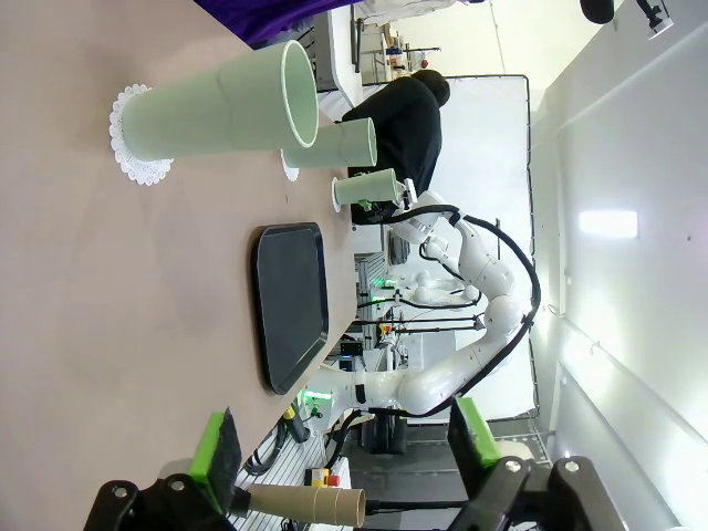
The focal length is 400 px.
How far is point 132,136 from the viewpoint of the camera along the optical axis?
29.4 centimetres

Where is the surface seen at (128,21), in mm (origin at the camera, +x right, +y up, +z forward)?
(-204, 233, 281)

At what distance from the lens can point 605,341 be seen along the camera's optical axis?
9.281 ft

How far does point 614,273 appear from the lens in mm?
2687

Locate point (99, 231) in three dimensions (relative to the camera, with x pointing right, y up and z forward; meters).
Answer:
(-0.196, 0.032, 0.273)

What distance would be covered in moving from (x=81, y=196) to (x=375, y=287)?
243.2cm

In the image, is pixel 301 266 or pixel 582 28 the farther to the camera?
pixel 582 28

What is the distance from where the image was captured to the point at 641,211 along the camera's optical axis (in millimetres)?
2233

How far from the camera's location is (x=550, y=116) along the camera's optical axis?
3.616 meters

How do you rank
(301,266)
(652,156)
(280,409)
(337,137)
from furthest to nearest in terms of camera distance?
(652,156)
(301,266)
(337,137)
(280,409)

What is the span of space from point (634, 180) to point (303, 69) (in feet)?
9.500

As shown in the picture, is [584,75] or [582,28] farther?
[582,28]

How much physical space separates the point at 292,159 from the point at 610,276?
9.937 feet

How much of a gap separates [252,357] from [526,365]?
3.921 metres

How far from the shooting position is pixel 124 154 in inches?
11.75

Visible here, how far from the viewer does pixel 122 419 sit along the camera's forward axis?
281 mm

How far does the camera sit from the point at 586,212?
3155 millimetres

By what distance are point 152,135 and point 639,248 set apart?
9.726 ft

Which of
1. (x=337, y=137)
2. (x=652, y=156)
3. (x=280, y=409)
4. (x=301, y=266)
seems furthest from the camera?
(x=652, y=156)

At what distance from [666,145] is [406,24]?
364.8 cm

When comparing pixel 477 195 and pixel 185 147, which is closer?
pixel 185 147

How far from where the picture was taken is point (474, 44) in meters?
4.322

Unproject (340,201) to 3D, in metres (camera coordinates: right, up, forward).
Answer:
(-0.023, 0.194, 1.094)
